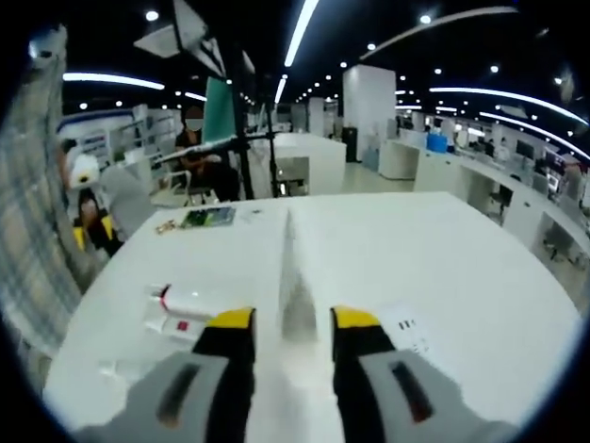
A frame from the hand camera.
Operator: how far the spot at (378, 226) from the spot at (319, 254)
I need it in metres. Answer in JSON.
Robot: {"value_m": 0.179}
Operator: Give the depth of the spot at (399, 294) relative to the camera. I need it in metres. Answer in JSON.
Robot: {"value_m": 0.255}
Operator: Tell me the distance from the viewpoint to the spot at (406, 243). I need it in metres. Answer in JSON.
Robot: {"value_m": 0.371}
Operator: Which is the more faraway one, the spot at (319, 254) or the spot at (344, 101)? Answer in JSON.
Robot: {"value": "spot at (344, 101)"}
